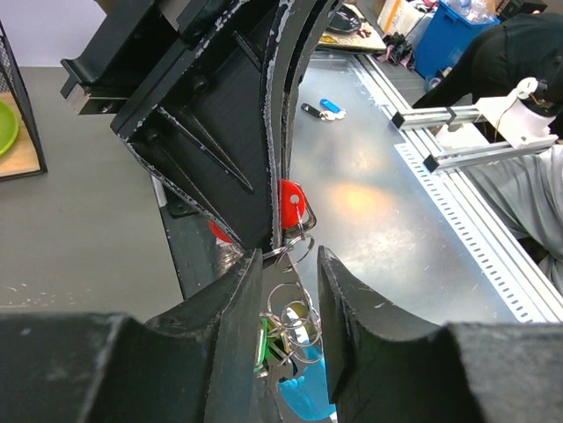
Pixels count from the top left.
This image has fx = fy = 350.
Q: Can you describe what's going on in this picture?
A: A black gripper is held over a grey metal table with a bunch of metal rings and colourful tags between its fingers, while a person sits by a metal rail on the right.
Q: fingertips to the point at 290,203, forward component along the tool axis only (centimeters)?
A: roughly 1.7 centimetres
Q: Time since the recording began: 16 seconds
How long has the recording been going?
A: 16 seconds
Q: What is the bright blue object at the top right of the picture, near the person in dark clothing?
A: A blue plastic bin
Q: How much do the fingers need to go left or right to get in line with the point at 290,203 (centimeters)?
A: 0.1 centimetres to the right
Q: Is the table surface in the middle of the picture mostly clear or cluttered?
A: Mostly clear
